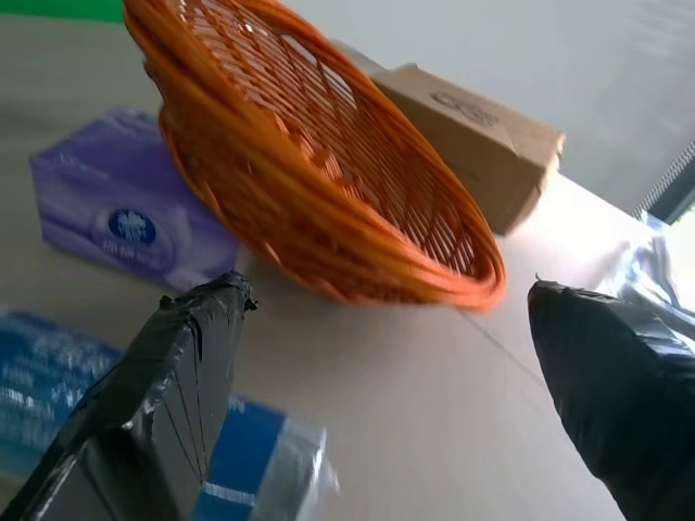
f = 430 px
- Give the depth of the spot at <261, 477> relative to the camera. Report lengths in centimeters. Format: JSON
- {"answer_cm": 14.1}
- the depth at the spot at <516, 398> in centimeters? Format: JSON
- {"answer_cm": 24.7}
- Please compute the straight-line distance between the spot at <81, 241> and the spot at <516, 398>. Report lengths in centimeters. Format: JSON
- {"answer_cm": 24.9}
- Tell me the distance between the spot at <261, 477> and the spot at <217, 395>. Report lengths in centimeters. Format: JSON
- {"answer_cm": 7.8}
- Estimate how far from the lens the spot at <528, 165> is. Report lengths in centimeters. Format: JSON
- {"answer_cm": 38.5}
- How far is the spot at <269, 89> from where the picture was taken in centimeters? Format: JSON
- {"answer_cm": 30.6}
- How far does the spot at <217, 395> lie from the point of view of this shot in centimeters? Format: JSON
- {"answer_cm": 8.0}
